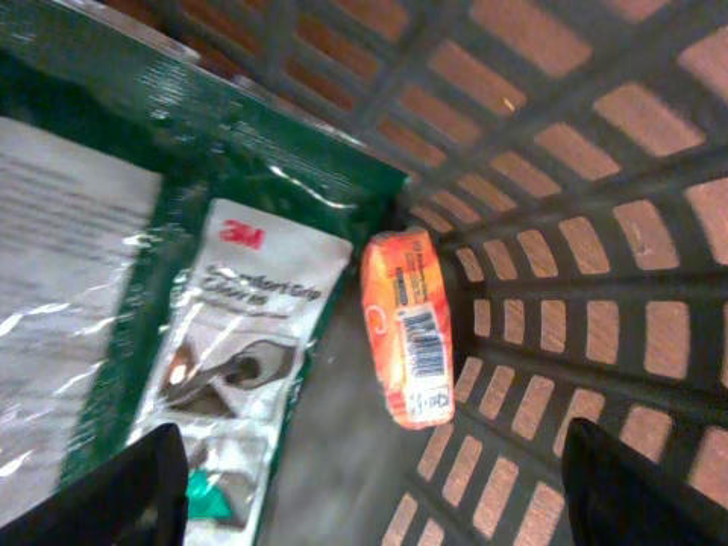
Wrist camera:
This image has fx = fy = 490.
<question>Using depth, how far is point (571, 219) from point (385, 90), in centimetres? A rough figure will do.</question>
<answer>~7 cm</answer>
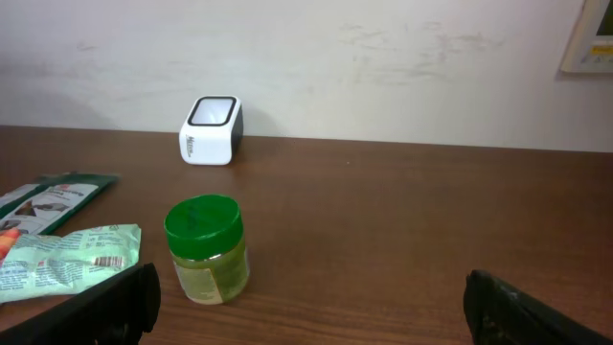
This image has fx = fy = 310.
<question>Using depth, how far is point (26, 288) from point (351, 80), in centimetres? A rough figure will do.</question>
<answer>~53 cm</answer>
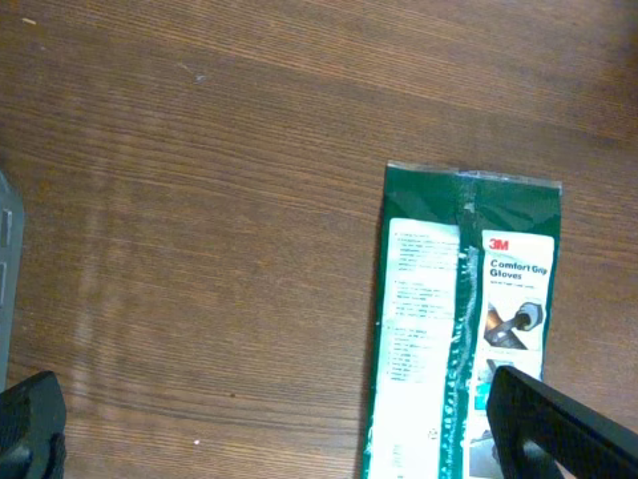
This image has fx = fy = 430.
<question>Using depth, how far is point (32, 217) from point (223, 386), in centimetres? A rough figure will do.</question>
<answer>~18 cm</answer>
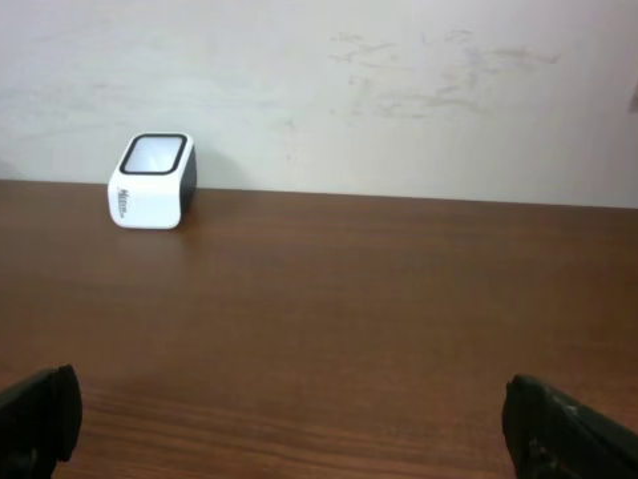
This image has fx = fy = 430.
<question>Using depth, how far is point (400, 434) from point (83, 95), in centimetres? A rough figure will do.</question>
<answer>~60 cm</answer>
